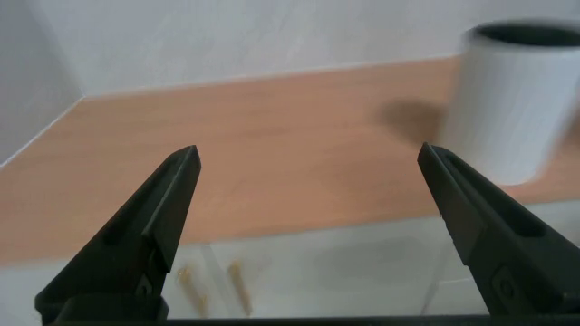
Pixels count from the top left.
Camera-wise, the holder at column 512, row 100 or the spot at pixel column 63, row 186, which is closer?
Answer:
holder at column 512, row 100
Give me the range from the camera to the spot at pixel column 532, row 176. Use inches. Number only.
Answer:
17.2
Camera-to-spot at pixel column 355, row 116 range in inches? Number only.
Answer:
25.2
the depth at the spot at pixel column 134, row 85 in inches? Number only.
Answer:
33.9
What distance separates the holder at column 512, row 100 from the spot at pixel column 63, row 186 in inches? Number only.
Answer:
28.4
